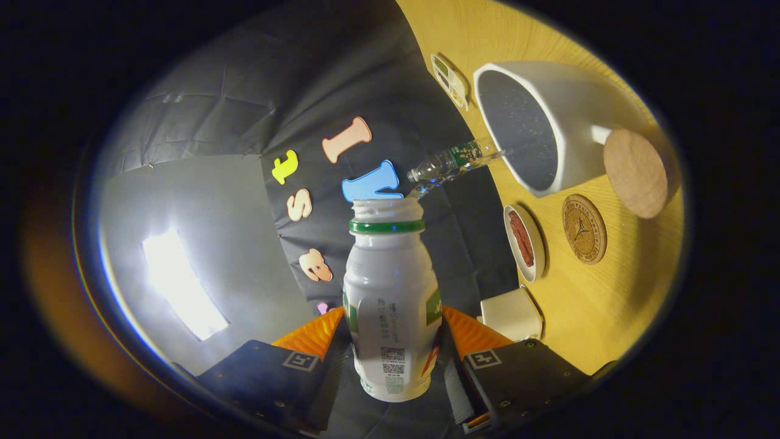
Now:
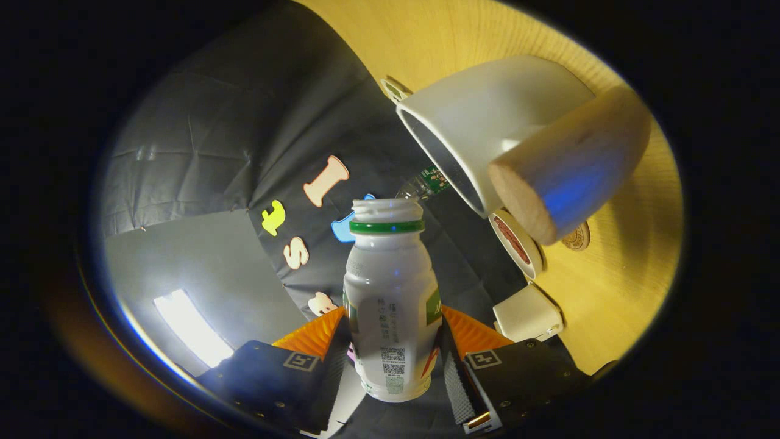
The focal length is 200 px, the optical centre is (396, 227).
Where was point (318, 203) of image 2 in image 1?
[333, 160]
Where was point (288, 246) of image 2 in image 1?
[293, 196]
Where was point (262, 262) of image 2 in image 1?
[262, 209]
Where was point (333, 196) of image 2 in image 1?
[350, 155]
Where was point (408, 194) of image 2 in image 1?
[430, 168]
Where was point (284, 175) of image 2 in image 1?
[306, 127]
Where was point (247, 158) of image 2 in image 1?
[271, 107]
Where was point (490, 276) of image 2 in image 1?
[485, 268]
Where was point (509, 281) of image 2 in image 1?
[502, 279]
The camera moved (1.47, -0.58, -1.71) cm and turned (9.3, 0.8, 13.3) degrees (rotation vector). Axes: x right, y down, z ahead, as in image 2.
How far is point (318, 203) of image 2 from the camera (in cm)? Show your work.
In image 1: (333, 160)
Lens distortion: too large to triangulate
Depth by eye ≈ 94.8 cm
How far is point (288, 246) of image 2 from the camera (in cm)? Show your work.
In image 1: (293, 196)
Lens distortion: too large to triangulate
Depth by eye ≈ 106.6 cm
